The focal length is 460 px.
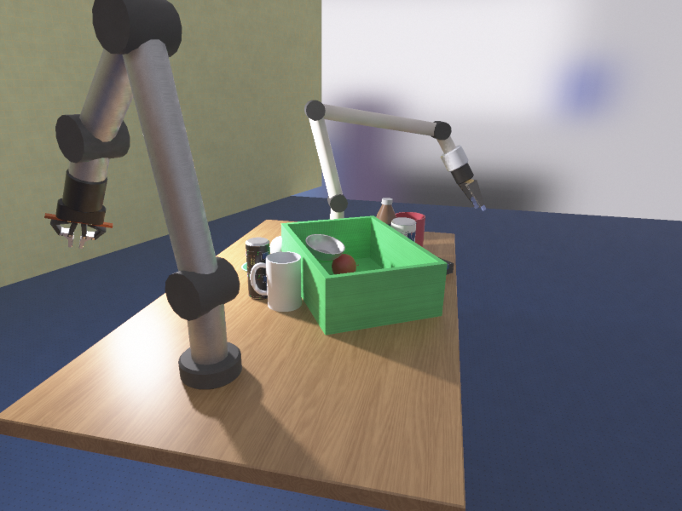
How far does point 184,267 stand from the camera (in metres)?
0.685

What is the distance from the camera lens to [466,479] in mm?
1679

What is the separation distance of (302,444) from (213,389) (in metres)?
0.190

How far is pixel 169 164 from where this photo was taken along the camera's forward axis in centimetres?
64.6

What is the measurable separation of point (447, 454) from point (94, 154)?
710 mm

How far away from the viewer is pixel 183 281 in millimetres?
674

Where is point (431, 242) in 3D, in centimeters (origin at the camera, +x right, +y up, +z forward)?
(28.4, 4.1, 144.1)

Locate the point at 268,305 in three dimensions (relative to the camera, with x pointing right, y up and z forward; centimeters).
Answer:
(-16.0, -10.9, 100.9)

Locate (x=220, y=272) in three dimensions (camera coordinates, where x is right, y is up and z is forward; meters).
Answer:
(-0.186, -0.026, 0.709)

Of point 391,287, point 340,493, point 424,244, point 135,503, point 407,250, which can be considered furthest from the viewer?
point 135,503

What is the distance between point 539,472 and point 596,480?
198mm

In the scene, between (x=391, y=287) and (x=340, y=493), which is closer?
(x=340, y=493)

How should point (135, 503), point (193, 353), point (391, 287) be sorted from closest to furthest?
point (193, 353), point (391, 287), point (135, 503)

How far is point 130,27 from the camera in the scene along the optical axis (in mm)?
580

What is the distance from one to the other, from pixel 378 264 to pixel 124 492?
4.026 ft

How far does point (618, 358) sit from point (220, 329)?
96.07 inches

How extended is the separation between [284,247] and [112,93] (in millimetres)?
582

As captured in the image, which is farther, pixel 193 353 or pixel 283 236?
pixel 283 236

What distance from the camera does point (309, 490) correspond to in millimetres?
578

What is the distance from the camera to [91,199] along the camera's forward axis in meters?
0.809

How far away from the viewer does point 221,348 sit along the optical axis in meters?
0.740

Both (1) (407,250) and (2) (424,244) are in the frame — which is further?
(2) (424,244)

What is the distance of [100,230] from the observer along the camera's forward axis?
86.8 cm
